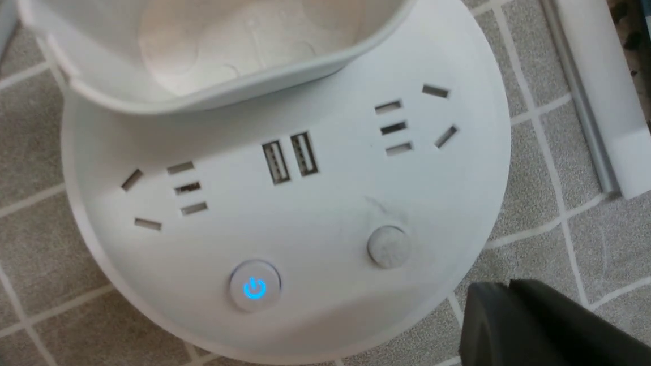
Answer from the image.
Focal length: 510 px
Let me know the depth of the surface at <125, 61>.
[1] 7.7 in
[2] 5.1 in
2
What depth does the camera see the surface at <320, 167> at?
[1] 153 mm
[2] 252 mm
1
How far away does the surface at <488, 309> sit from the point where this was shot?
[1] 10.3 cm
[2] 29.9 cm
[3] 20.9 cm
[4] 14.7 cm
1
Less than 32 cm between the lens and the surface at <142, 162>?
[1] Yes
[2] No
1
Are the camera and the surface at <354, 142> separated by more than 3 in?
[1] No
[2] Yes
2
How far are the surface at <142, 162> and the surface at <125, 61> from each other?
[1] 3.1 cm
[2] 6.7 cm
1
